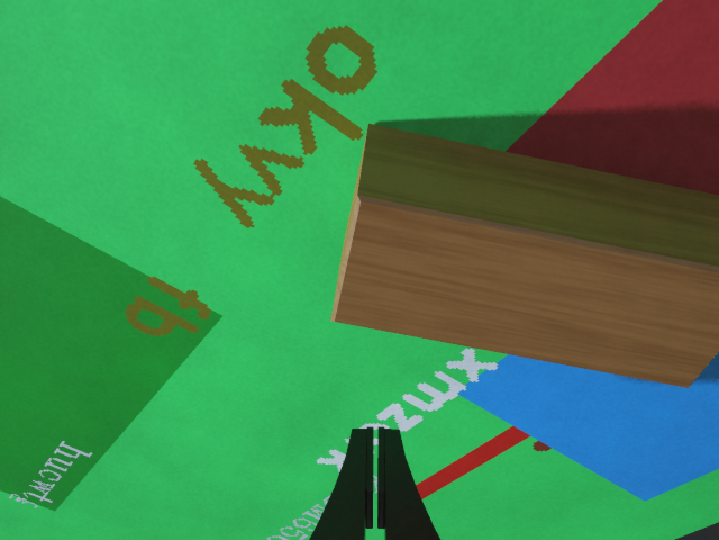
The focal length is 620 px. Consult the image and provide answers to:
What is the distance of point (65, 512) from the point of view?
19.9 centimetres

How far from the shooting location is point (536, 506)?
0.173 metres

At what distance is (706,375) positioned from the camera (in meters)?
0.134

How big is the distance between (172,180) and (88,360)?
60mm

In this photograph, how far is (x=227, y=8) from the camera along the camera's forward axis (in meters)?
0.092

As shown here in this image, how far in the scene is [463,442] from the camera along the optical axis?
0.157 metres

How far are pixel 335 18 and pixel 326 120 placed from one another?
0.017 m

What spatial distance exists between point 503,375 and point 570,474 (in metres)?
0.044

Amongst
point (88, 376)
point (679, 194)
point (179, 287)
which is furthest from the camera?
point (88, 376)

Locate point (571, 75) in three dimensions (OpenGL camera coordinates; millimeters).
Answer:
(32, 30, -94)

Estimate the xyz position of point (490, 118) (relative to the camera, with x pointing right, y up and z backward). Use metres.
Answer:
(0.021, 0.024, -0.100)

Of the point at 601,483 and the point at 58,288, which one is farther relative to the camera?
the point at 601,483

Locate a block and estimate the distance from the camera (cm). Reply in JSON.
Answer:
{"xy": [530, 259], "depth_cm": 8.9}

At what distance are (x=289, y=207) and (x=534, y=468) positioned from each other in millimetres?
98

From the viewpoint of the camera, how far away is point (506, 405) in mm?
146

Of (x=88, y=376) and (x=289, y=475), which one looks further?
(x=289, y=475)

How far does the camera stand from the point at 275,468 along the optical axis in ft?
0.563

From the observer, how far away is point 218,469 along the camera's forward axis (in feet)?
0.572
